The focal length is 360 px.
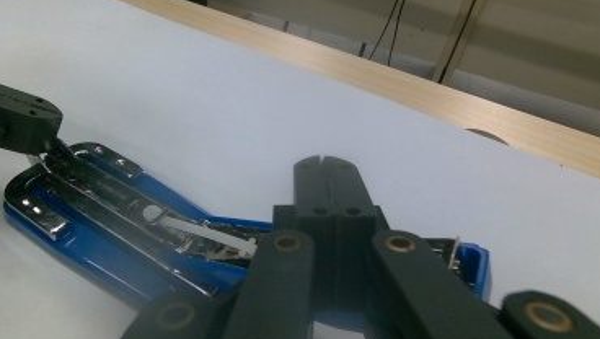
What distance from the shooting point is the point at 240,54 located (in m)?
0.323

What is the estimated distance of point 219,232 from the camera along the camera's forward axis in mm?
134

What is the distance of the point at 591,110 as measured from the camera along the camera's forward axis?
120.3 cm

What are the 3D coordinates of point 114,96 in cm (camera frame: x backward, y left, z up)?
(-25.8, 13.7, 5.4)

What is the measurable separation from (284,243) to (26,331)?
13.5 centimetres

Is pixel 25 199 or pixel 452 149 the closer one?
pixel 25 199

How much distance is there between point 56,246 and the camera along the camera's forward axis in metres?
0.155

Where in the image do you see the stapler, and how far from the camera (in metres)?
(110,230), 0.152 metres

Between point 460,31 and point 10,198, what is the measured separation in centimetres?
134.8

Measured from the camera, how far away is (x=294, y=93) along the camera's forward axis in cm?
28.4

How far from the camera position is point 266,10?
1418 millimetres

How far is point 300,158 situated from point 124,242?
11.6 cm

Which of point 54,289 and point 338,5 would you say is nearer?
point 54,289

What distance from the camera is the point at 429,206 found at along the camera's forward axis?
0.690 feet

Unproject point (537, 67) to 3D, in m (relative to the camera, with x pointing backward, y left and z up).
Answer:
(-1.195, -0.795, 0.342)

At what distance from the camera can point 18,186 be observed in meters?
0.168

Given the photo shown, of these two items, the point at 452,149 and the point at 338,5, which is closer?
the point at 452,149

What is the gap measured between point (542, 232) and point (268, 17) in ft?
4.678
